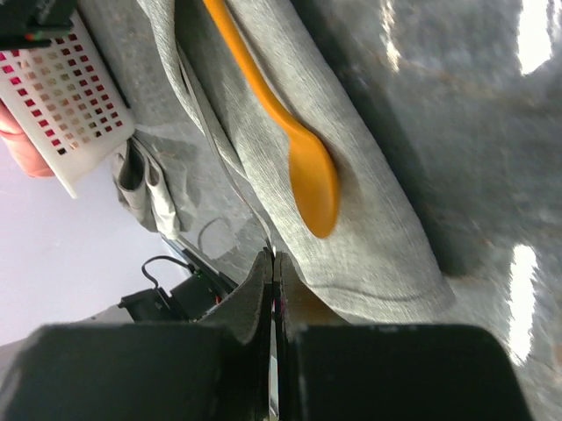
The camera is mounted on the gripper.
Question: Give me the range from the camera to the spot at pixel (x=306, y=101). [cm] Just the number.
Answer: 12.3

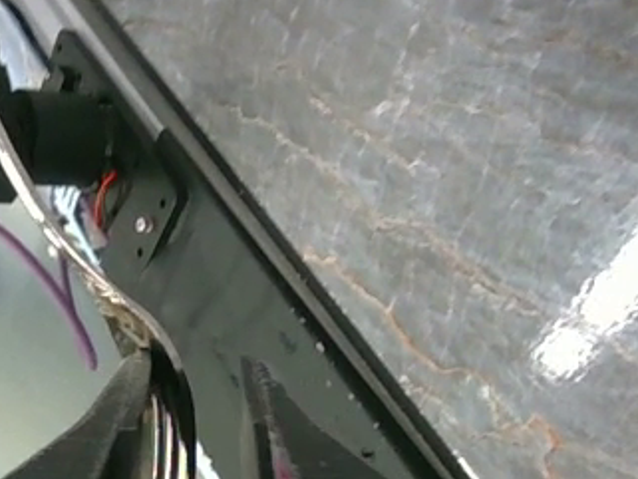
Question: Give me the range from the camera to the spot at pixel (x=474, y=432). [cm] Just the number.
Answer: 32.4

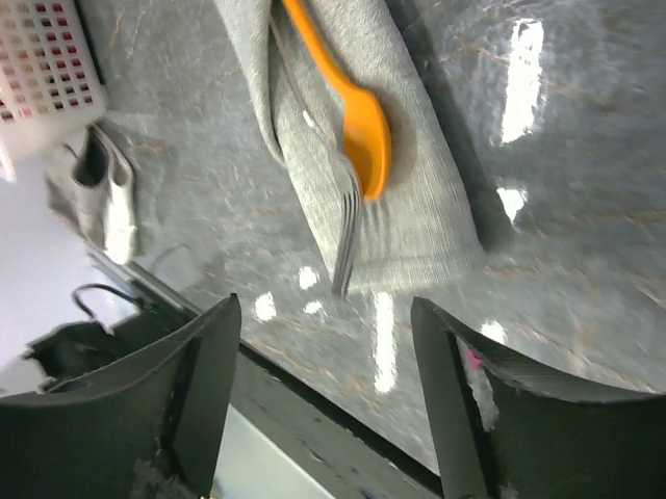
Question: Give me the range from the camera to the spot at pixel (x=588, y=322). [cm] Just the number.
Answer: 15.8

